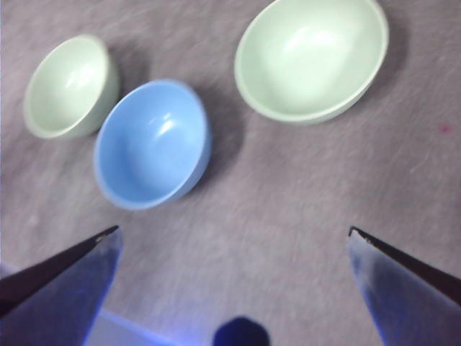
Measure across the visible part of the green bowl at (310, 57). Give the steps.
Actual span ≈ 13.3 cm
Edge pixels: (235, 61), (382, 61)
Span in the image = 382 − 235 = 147 px
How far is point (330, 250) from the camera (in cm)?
29.7
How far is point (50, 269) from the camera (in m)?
0.080
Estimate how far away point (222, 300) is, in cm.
32.3
